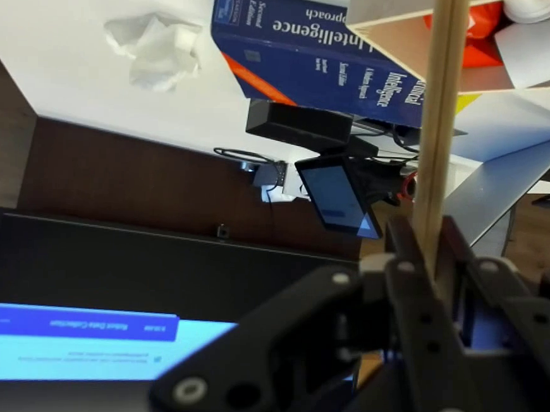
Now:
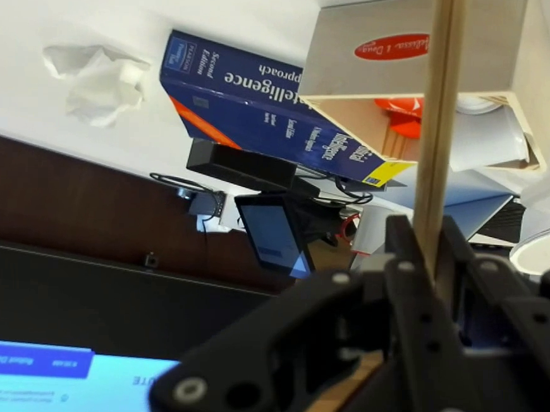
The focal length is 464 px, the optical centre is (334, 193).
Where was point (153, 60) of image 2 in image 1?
[204, 21]
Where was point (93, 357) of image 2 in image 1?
[179, 322]
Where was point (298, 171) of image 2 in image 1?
[354, 129]
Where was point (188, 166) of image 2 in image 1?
[247, 129]
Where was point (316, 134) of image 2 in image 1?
[369, 77]
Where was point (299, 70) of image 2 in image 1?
[345, 10]
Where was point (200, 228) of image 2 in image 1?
[265, 198]
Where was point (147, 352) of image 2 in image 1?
[225, 317]
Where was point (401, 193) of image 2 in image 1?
[461, 142]
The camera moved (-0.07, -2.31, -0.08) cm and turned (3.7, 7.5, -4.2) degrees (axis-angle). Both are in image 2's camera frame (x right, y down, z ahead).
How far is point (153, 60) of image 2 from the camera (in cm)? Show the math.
In image 1: (204, 21)
Lens distortion: small
Without the rotation = (204, 21) rotated by (-3.7, -7.5, 4.2) degrees = (152, 36)
Shift in y = 36 - 60 = -24 px
Pixels from centre = 36 - 193 = -157 px
Depth = (focal length * move down - pixels from centre * move ahead) / shift = (464 * (-2.31) - (-157) * (-0.08)) / (-24) = (-1071.84 - 12.56) / (-24) = -1084.4 / (-24) = 45.2 cm
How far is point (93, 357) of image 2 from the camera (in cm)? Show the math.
In image 1: (179, 322)
Lens distortion: small
Without the rotation = (179, 322) rotated by (-3.7, -7.5, 4.2) degrees = (93, 348)
Shift in y = 348 - 357 = -9 px, too small to triangulate
Depth: about 131.4 cm
